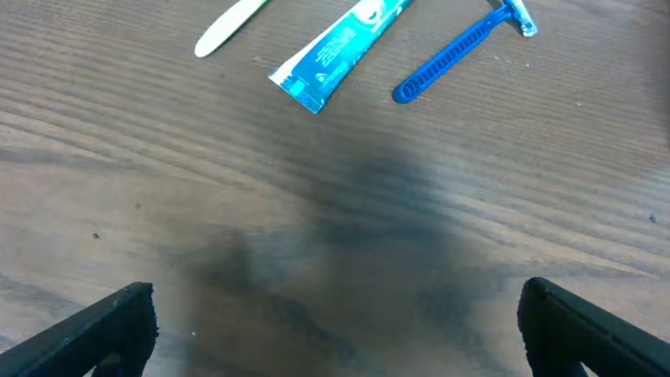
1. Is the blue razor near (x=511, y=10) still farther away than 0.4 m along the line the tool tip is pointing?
no
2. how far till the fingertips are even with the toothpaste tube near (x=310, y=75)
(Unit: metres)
0.14 m
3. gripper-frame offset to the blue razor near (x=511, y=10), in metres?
right: 0.12 m, up: 0.05 m, forward: 0.19 m
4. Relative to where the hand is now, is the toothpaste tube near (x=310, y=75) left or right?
left
